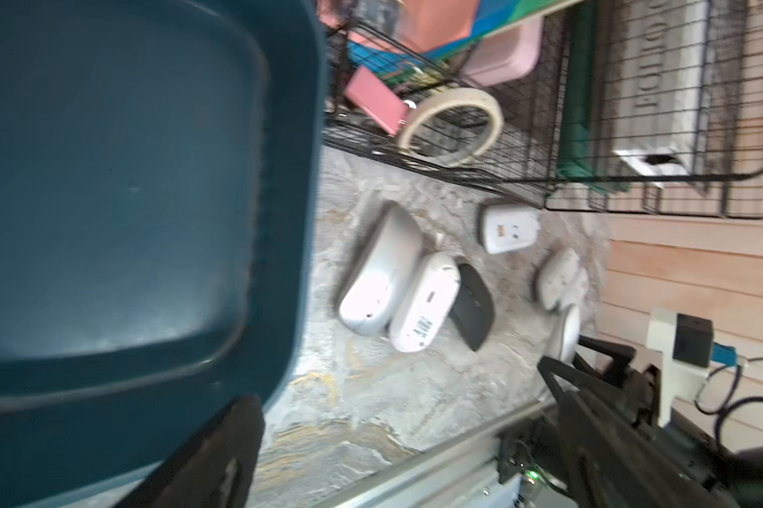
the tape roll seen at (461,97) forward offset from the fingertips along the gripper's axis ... 0.202 m.
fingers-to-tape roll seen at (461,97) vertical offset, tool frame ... Up 0.045 m.
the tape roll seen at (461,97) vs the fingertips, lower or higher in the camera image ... Higher.
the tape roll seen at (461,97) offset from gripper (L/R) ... Right 0.038 m.
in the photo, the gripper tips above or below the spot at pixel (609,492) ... Above.
